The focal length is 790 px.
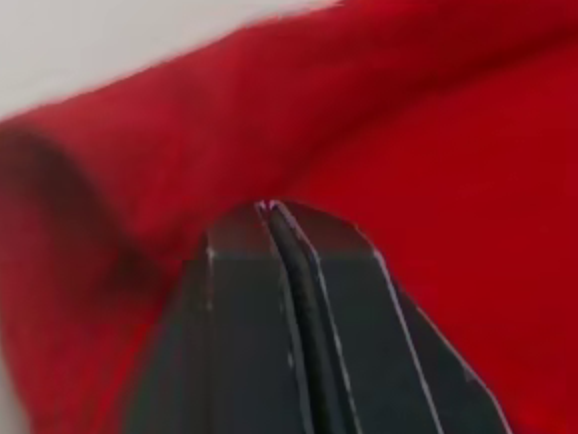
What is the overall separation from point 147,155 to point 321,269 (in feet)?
0.119

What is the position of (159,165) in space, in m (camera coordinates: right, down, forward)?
(-0.017, -0.007, 0.099)

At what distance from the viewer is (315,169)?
0.109 metres

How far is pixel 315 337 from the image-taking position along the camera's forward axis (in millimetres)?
66

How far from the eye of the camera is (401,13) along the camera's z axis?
118 mm

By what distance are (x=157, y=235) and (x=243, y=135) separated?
0.061ft

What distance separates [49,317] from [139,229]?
0.051ft

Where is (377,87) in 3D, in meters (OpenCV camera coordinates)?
(0.012, -0.018, 0.113)

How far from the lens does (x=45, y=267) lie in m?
0.097

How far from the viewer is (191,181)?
0.099 m

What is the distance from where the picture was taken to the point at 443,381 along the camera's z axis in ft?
0.218

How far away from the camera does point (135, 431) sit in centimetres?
6.2

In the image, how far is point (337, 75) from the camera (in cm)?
11.1

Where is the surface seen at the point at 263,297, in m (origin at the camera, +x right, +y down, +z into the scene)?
(-0.002, 0.007, 0.069)

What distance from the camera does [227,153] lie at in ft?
0.336

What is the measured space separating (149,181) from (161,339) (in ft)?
0.107
